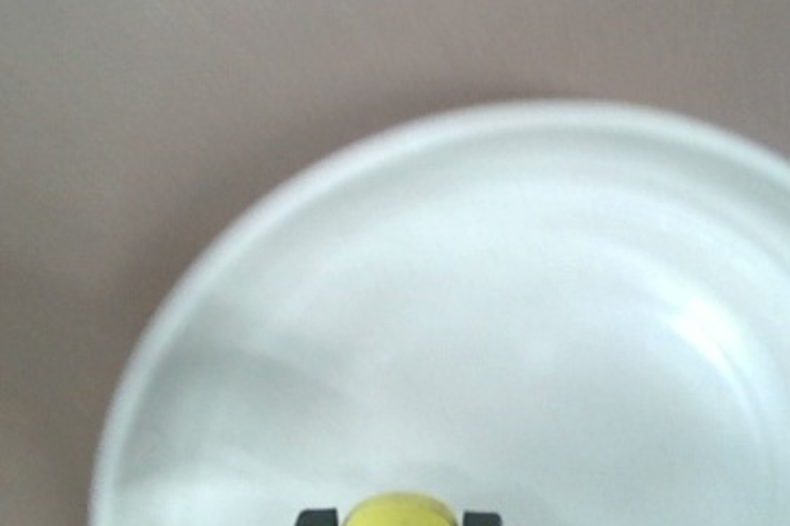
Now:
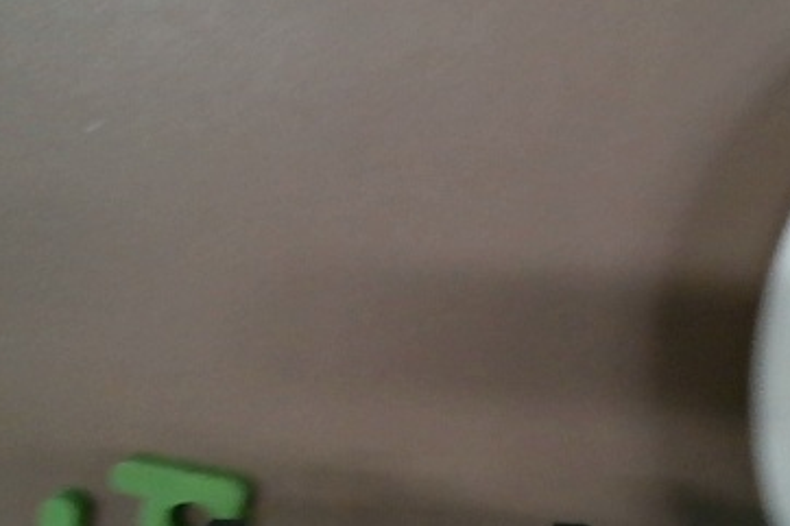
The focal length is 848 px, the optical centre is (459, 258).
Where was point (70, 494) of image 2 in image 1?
out of view
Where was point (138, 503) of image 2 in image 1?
out of view
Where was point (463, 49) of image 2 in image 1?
out of view
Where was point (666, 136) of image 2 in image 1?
[186, 132]
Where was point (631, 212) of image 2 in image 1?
[125, 193]
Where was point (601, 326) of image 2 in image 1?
[56, 292]
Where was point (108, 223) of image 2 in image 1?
out of view
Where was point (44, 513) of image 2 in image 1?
out of view
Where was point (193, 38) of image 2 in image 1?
out of view
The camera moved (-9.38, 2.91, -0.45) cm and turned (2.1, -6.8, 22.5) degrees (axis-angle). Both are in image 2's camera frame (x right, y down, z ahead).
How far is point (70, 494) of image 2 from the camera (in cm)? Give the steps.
Same point in image 1: out of view, so can't triangulate
Depth by eye ≈ 21.2 cm
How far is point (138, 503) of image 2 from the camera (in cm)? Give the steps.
Same point in image 1: out of view, so can't triangulate
Depth by eye ≈ 21.4 cm
